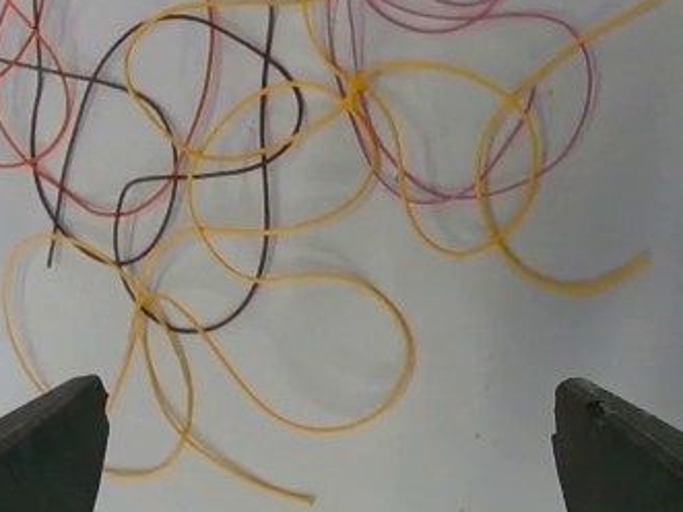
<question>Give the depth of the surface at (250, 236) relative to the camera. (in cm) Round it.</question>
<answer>34 cm, roughly.</answer>
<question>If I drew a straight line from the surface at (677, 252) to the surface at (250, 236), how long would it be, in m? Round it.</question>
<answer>roughly 0.16 m</answer>
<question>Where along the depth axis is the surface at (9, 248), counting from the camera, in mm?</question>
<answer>409 mm from the camera.</answer>
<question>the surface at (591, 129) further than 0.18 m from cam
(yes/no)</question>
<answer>Yes.</answer>
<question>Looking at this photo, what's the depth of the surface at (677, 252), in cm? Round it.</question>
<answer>It's 26 cm away.</answer>
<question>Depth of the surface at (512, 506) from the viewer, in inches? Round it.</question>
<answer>Close to 11 in.</answer>
